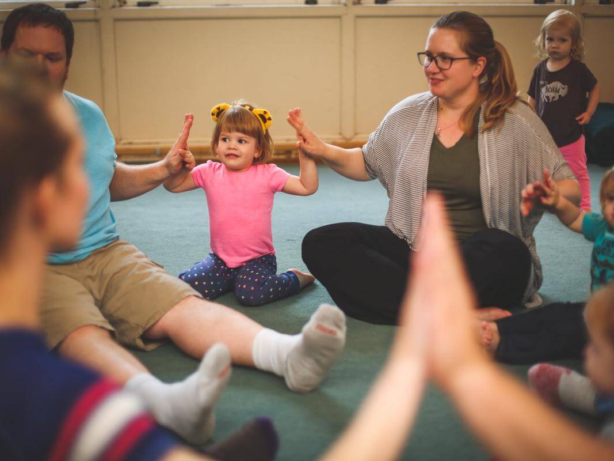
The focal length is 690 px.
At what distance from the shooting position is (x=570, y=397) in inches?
56.0

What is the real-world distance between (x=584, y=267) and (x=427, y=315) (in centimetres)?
197

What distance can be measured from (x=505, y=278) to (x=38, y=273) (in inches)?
56.4

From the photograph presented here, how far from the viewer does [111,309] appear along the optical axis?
1.70 metres

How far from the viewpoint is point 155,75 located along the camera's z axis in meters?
4.60

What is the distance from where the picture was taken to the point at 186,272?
2.18m

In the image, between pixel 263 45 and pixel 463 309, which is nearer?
pixel 463 309

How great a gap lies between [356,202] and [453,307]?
115 inches

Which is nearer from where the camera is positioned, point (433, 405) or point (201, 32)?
point (433, 405)

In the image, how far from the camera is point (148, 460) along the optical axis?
2.05ft

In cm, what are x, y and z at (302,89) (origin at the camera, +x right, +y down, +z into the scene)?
(-3, -96, 472)

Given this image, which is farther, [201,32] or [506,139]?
[201,32]

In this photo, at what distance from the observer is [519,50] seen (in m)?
4.75

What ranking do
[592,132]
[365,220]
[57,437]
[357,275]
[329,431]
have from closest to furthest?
[57,437]
[329,431]
[357,275]
[365,220]
[592,132]

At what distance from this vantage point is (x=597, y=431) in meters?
1.35

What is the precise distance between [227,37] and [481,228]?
3088mm

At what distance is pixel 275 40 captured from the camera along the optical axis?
4.63 metres

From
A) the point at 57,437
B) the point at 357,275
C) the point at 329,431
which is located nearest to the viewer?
the point at 57,437

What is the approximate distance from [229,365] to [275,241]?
5.21 ft

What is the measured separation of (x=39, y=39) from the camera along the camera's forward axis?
5.60ft

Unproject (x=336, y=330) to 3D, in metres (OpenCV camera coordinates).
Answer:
(0.06, 0.20, 1.39)

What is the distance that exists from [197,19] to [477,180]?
10.3ft

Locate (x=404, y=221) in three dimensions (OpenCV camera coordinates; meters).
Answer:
(0.29, -0.03, 2.06)
